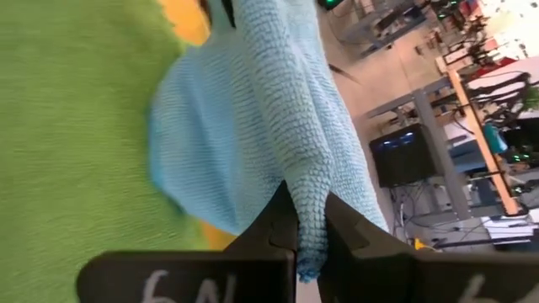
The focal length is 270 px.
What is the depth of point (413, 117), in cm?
163.3
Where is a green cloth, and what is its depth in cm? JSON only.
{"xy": [88, 50], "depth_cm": 12.3}
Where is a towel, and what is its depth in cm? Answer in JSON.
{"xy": [251, 130], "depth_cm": 10.5}
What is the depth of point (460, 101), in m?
1.354
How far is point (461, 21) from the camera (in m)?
2.593
